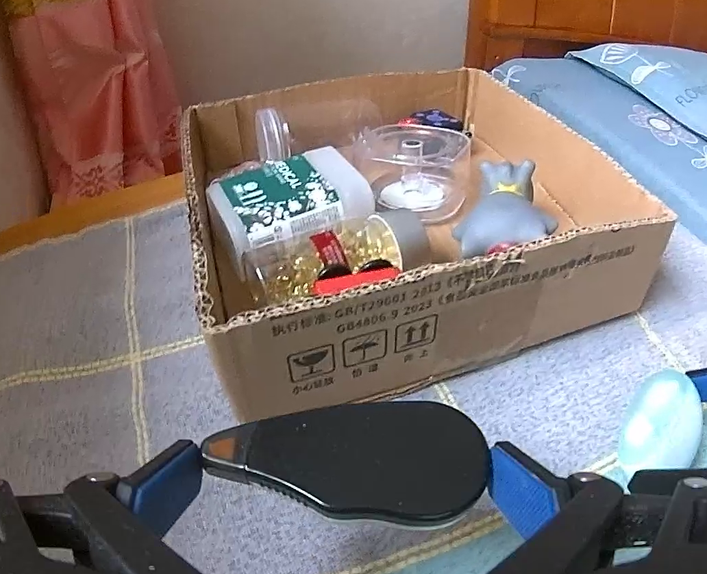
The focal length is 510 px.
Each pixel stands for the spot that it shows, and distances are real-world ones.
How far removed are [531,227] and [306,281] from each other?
12.4 centimetres

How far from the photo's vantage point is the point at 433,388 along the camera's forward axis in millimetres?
254

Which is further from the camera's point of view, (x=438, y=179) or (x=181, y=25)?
(x=181, y=25)

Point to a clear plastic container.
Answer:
[420,168]

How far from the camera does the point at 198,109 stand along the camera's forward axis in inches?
14.09

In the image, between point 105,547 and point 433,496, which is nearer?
point 105,547

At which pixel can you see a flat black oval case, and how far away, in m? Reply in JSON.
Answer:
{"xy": [362, 459], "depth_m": 0.135}

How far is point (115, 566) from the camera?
63 millimetres

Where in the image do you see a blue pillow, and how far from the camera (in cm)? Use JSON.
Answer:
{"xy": [659, 86], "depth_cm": 83.7}

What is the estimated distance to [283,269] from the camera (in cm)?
24.2

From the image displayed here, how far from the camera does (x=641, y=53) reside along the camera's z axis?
2.944ft

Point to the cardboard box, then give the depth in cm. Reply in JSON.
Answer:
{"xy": [420, 333], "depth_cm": 22.5}

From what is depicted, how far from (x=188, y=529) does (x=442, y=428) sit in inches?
5.12

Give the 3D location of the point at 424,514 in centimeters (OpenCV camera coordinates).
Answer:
(1.9, 5.9, 12.3)

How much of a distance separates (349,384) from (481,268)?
80 mm

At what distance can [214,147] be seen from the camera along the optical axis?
38.2 cm

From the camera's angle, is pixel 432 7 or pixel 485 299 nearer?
pixel 485 299

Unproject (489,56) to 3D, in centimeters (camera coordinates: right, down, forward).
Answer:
(29.7, -51.0, 101.5)

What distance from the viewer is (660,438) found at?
18.7 cm

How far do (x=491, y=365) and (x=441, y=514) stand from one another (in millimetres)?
151

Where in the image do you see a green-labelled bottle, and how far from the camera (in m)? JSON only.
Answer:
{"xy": [282, 200], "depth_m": 0.271}

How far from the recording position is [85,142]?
0.690 m
